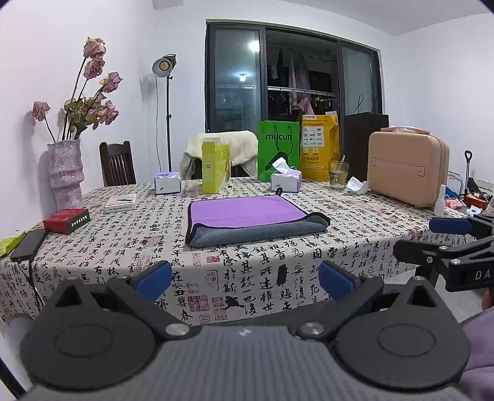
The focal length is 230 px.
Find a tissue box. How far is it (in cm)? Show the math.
Pixel: (167, 183)
Opposite edges: (154, 184), (181, 181)
Apparent size = √((181 - 154)² + (184 - 181)²) = 27 px
Physical size ≈ 9.9 cm
Depth = focal length · physical size / apparent size = 230 · 9.9 / 27 = 84.3 cm
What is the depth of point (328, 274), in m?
0.125
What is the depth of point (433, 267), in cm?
12.1
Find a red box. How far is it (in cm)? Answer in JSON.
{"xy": [65, 220], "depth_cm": 43.4}
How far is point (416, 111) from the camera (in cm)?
251.7
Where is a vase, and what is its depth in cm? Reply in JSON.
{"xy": [65, 173], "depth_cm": 55.5}
